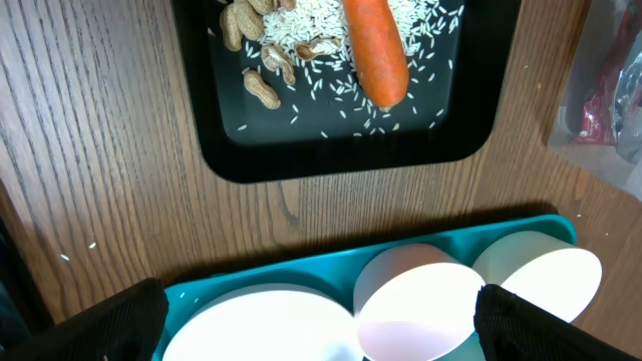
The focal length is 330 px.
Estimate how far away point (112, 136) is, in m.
0.21
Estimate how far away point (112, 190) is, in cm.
22.5
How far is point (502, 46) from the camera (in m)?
0.20
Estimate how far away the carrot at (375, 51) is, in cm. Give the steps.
Actual span ~ 2.8 cm
Edge pixels: (354, 56), (401, 46)
Span in pixels = sqrt((401 - 354)**2 + (56 - 46)**2) = 48 px
Depth = focal length * actual span / span in pixels = 330 * 2.8 / 48 = 19.2 cm
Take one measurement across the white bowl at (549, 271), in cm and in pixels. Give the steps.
Actual span ~ 10.8 cm
Edge pixels: (492, 245), (594, 294)
Span in pixels = sqrt((594 - 492)**2 + (294 - 245)**2) = 113 px
